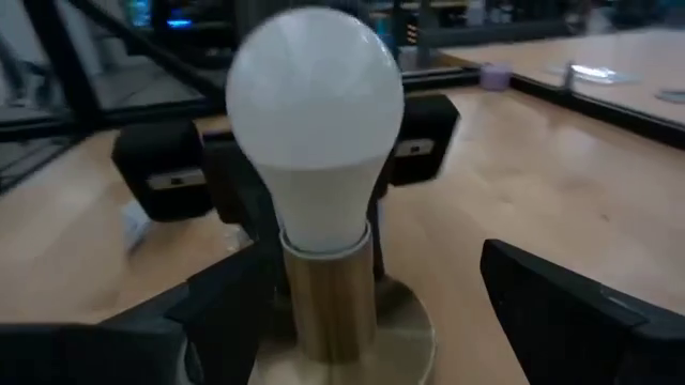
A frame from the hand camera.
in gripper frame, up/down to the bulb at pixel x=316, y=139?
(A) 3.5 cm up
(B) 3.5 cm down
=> A
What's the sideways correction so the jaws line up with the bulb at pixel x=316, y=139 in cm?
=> 1.9 cm left
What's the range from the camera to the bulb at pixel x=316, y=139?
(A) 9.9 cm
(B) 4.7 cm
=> A
